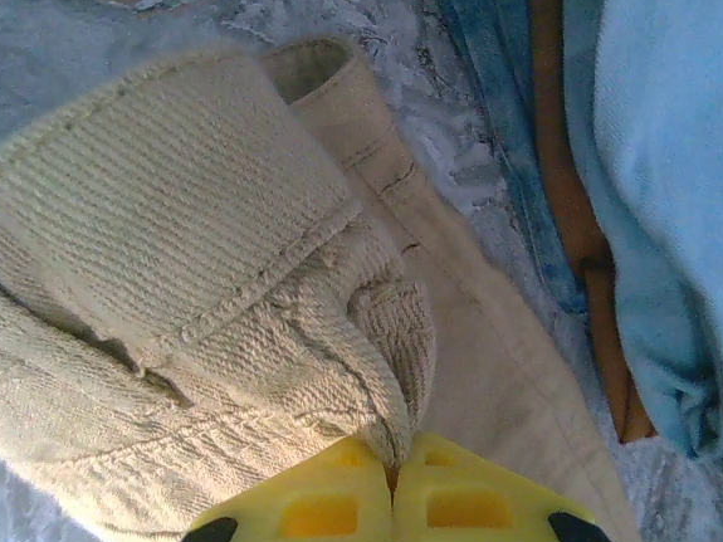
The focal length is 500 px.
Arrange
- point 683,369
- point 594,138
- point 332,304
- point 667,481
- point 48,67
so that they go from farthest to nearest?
point 667,481
point 683,369
point 594,138
point 48,67
point 332,304

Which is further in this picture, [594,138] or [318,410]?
[594,138]

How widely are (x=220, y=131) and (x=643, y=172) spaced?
17.4cm

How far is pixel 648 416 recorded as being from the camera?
298mm

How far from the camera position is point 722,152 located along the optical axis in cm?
20.8

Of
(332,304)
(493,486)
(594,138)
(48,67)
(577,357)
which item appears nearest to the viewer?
(493,486)

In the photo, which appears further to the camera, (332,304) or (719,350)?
(719,350)

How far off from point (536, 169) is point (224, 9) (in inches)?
6.43

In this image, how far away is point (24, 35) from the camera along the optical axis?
170 mm

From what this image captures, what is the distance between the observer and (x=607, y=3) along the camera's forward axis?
16.2cm

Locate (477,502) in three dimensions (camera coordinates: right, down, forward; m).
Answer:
(0.017, 0.033, 0.069)

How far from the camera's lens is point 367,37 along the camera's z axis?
0.227 m

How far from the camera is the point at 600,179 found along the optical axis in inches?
8.50

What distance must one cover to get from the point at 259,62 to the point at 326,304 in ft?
0.494

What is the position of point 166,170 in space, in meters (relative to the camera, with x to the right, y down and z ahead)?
(-0.032, -0.017, 0.083)

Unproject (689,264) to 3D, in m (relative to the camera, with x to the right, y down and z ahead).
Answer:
(0.140, -0.003, 0.203)

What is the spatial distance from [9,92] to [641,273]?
0.902 ft

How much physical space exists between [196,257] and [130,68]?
5.37 inches

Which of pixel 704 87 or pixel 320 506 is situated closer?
pixel 320 506

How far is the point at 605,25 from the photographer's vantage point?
0.165 meters

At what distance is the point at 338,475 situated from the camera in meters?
0.073

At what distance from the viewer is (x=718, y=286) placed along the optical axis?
21.0cm
